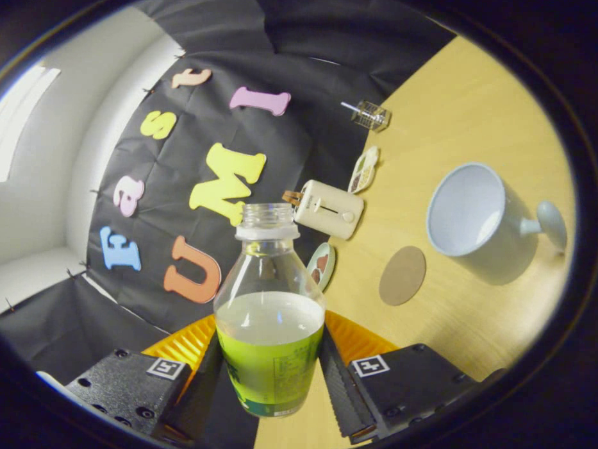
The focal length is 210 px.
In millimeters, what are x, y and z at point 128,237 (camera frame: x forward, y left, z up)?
(841, 922, -81)

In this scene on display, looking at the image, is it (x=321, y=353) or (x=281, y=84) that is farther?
(x=281, y=84)

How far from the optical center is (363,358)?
2.89 inches

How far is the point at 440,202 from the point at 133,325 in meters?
1.248

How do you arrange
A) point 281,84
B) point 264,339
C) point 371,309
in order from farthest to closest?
point 281,84, point 371,309, point 264,339

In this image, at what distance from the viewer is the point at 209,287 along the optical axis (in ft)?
2.735

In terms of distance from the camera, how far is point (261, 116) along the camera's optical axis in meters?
0.789

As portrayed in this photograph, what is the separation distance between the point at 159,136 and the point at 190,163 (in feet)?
1.015

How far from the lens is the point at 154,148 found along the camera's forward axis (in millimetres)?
817

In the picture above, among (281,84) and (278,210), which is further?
(281,84)

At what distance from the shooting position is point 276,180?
0.810m

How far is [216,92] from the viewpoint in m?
0.793

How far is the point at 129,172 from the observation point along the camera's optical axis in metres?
0.830

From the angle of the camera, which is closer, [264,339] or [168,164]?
[264,339]

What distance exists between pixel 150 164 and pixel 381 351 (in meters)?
1.175

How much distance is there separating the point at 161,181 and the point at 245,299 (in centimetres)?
101.8

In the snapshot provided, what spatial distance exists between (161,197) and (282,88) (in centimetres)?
84.6

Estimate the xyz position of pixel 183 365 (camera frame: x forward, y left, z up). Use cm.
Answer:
(5.4, 4.5, -6.7)

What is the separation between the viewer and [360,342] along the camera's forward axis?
0.290ft

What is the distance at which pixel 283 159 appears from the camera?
0.800 metres

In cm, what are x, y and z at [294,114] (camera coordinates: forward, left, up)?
(78.4, 0.3, 55.1)

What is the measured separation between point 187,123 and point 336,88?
0.765 meters

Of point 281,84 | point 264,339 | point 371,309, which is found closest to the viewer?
point 264,339
